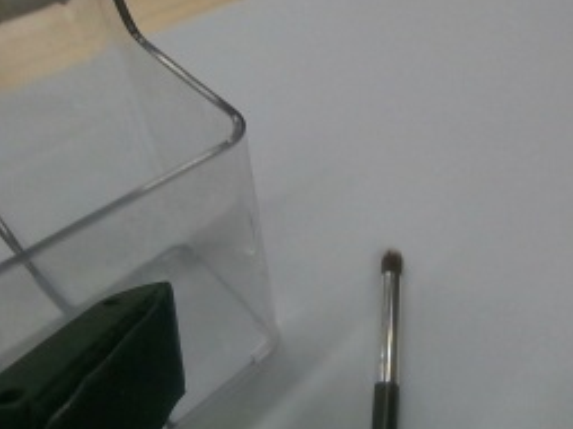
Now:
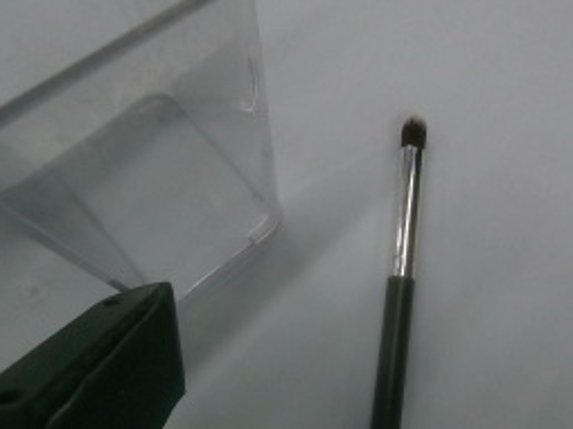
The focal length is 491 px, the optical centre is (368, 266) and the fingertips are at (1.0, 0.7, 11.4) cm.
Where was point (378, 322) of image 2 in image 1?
[367, 424]
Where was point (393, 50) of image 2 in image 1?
[372, 201]
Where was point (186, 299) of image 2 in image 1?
[193, 413]
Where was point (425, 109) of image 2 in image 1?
[402, 244]
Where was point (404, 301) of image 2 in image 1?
[390, 404]
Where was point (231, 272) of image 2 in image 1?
[234, 387]
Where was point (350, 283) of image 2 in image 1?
[341, 392]
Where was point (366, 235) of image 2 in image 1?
[353, 351]
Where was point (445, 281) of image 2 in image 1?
[428, 385]
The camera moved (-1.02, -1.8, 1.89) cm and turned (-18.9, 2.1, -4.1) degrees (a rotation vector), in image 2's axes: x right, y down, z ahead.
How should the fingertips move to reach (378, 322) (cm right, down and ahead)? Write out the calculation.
Match in image 1: (367, 424)
Lens distortion: small
With the camera's turn undone = (367, 424) rotated by (18.9, -2.1, 4.1) degrees = (344, 256)
Disparity in y = 256 - 322 = -66 px
Pixels from centre = 256 - 266 = -10 px
Depth = (focal length * move down - pixels from centre * move ahead) / disparity = (491 * (-1.8) - (-10) * 1.89) / (-66) = (-883.8 - (-18.9)) / (-66) = -864.9 / (-66) = 13.1 cm
Right of the camera = (x - centre x) * depth / focal length = (378 - 368) * 13.1 / 491 = 0.3 cm
Down from the camera = (y - centre y) * depth / focal length = (322 - 266) * 13.1 / 491 = 1.5 cm
Offset = (right, down, depth) - fingertips = (0.3, 1.5, 13.1) - (1.0, 0.7, 11.4) = (-0.7, 0.8, 1.7) cm
Would closing now pinch that exact spot? maybe
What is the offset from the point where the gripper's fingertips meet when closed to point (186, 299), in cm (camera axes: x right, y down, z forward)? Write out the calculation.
Match in image 1: (193, 413)
Lens distortion: small
With the camera's turn undone = (193, 413) rotated by (18.9, -2.1, 4.1) degrees = (175, 235)
Disparity in y = 235 - 299 = -64 px
Pixels from centre = 235 - 266 = -31 px
Depth = (focal length * move down - pixels from centre * move ahead) / disparity = (491 * (-1.8) - (-31) * 1.89) / (-64) = (-883.8 - (-58.59)) / (-64) = -825.21 / (-64) = 12.9 cm
Right of the camera = (x - centre x) * depth / focal length = (186 - 368) * 12.9 / 491 = -4.8 cm
Down from the camera = (y - centre y) * depth / focal length = (299 - 266) * 12.9 / 491 = 0.9 cm
Offset = (right, down, depth) - fingertips = (-4.8, 0.9, 12.9) - (1.0, 0.7, 11.4) = (-5.8, 0.2, 1.5) cm
Would closing now pinch that exact spot? no
